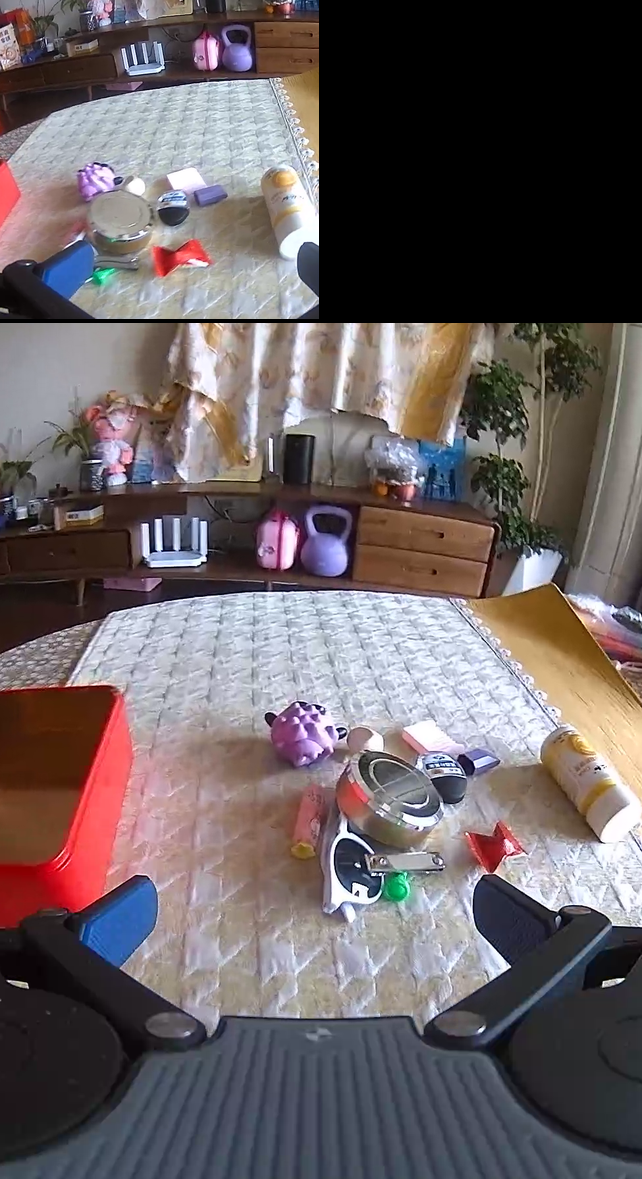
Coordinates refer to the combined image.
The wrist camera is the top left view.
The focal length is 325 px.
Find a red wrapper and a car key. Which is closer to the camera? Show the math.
Red wrapper: at (180, 256), depth ≈ 29.9 cm
Car key: at (173, 207), depth ≈ 36.8 cm
Comparison: 29.9 < 36.8
Closer to the camera: red wrapper
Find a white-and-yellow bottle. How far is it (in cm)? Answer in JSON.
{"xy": [290, 209], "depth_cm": 30.4}
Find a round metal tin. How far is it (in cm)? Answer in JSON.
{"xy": [119, 220], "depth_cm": 33.2}
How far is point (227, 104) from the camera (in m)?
0.624
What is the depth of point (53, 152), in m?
0.549
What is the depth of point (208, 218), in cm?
36.9
